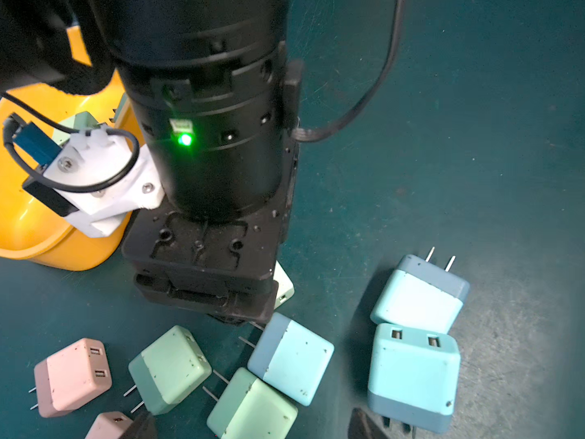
Query: If the arm must stay on the far side of the green plug @ (170, 369) from the pale blue plug @ (293, 360), which side of the green plug @ (170, 369) should it be on, left or right? Answer in JSON.
Result: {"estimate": "left"}
Query: Reading the photo left to right like a line of English text, do you come to the green plug @ (170, 369) after or before the photo's centre? Answer in JSON.
Result: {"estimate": "before"}
Query: Which way would a fan aimed from the pale blue plug @ (293, 360) at the pink plug @ (73, 377) push the air, left or right as seen by the camera? Answer in JSON.
Result: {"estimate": "left"}
Query: To nudge the pink plug @ (73, 377) with the gripper, which way should the gripper head, left or right, from the camera's view? Answer in JSON.
Result: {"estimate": "left"}
